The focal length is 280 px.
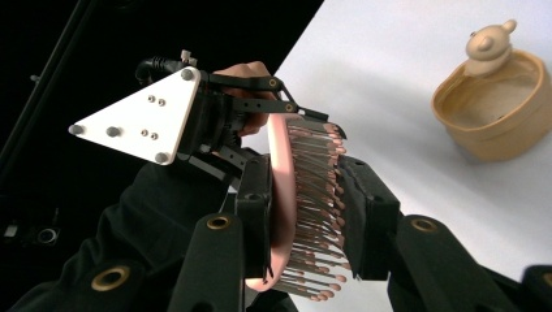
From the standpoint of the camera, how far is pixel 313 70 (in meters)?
0.51

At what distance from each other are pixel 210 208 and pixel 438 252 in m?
0.30

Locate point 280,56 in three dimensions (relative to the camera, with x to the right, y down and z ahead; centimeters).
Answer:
(2.1, -42.2, 120.0)

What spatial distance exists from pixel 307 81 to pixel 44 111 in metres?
0.92

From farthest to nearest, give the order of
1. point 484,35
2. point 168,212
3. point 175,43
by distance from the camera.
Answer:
1. point 175,43
2. point 168,212
3. point 484,35

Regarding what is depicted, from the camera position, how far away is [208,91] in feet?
0.71

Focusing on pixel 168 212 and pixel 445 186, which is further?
pixel 168 212

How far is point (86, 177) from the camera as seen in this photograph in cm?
110.1

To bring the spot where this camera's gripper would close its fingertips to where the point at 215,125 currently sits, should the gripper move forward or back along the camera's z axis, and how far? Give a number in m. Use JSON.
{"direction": "forward", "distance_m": 0.109}

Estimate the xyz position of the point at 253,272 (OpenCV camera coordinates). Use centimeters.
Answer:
(-0.6, 3.3, 8.1)

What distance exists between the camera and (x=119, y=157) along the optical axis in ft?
3.65

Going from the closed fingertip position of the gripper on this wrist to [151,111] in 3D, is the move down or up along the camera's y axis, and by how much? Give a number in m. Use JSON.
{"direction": "up", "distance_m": 0.035}

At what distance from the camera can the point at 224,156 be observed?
0.743 ft

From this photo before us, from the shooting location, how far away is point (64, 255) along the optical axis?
4.012 ft

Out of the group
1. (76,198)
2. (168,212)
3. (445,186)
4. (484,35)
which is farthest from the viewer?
(76,198)

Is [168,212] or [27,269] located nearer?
[168,212]

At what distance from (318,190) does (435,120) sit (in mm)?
272

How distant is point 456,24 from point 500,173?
0.649ft

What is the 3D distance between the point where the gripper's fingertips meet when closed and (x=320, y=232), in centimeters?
2.4

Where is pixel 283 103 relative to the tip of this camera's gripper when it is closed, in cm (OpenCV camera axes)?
(-0.3, -4.6, 9.8)

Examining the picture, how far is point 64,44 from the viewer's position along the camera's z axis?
858 mm

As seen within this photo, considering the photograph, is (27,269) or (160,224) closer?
(160,224)

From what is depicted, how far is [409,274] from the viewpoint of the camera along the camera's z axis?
0.204ft

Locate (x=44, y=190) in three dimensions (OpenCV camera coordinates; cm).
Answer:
(-87.6, 13.2, 106.5)

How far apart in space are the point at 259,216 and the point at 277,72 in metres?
0.54

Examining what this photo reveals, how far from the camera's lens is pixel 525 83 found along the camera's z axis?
0.783ft
